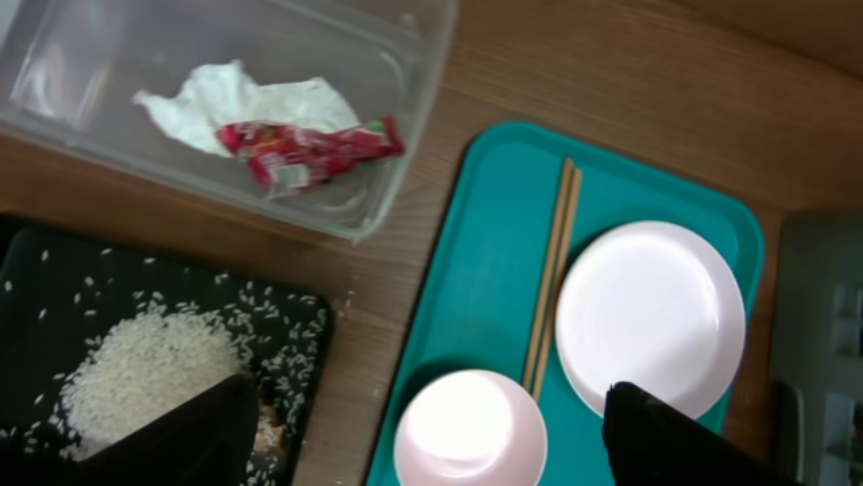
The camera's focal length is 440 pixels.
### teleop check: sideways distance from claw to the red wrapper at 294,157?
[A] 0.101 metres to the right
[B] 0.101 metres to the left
[B]

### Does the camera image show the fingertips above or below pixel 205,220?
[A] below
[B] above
[A]

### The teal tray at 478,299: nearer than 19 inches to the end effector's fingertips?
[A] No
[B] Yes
[B]

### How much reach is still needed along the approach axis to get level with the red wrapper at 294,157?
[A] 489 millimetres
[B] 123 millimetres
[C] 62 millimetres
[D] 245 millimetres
[D]

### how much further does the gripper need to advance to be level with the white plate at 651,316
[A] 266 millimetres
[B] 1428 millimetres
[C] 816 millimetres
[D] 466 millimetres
[A]

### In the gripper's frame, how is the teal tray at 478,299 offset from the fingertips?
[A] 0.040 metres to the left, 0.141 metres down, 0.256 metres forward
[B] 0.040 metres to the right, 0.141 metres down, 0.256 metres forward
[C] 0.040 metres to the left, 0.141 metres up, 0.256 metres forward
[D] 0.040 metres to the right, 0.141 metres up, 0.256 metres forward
[B]

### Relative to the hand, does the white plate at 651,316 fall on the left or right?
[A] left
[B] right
[B]

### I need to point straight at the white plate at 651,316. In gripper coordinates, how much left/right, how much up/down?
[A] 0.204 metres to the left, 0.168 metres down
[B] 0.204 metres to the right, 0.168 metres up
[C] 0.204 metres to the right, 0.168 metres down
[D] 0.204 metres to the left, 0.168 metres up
[C]

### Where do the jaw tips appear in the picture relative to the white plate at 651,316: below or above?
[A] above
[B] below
[B]

